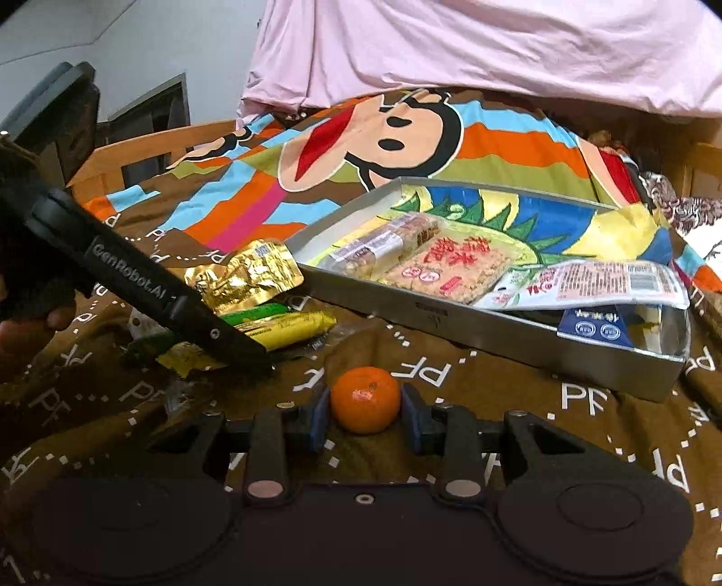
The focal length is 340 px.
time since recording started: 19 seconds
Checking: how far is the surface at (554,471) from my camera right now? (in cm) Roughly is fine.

6 centimeters

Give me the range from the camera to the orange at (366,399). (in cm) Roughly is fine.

14 centimeters

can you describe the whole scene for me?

a brown cloth with white lettering covers the surface, and a grey-sided tray holding several packets sits on it. in front, black gripper jaws are on either side of a round orange object, while another black arm reaches in from the left near some shiny gold and yellow wrappers. behind the tray there's a colorful cartoon print, a wooden frame and a pink cloth.

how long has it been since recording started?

it's been 19 seconds.

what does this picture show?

a black gripper is around a small orange ball-shaped object on a brown patterned cloth, with a tray of packaged items behind it.

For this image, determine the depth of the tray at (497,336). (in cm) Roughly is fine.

20 centimeters

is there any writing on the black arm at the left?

yes, it has white lettering on it.

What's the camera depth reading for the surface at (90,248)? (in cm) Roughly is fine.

9 centimeters

